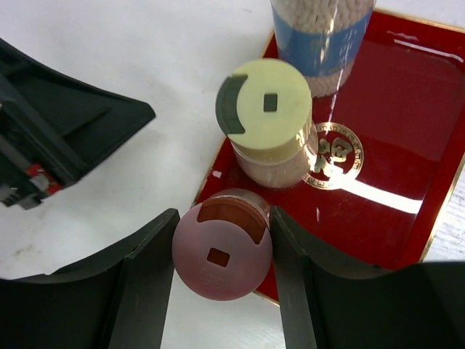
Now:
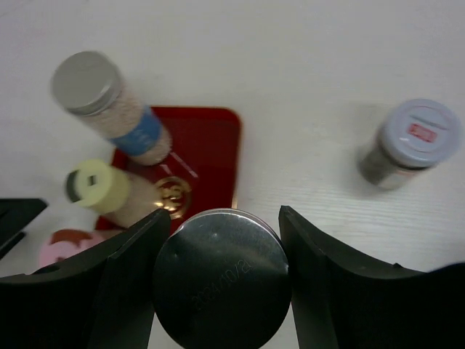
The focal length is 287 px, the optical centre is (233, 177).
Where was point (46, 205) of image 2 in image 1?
[154, 115]
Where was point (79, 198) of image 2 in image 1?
[240, 128]
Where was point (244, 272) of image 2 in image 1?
moved
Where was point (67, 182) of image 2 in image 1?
[224, 93]
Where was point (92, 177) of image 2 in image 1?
[270, 97]
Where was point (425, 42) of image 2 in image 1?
out of view
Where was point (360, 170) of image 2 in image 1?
out of view
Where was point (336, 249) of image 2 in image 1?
on the gripper
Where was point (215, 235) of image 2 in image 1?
moved
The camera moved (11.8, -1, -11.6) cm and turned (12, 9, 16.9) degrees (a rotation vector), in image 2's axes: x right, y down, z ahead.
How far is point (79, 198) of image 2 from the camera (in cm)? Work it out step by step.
Match in image 1: (240, 128)
Lens distortion: small
Corrected for the turn = (240, 128) rotated by (-12, -9, -16.9) degrees = (190, 194)
Parallax in x = 190 - 79 = 111 px
Pixels from centre = 190 - 233 = -43 px
Depth = (focal length * move right - pixels from centre * move ahead) / parallax = (287 * 11.8 - (-43) * (-11.6)) / 111 = (3386.6 - 498.8) / 111 = 2887.8 / 111 = 26.0 cm
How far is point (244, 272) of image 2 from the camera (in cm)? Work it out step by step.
Match in image 1: it moved, so can't triangulate
Depth by eye: about 10.5 cm
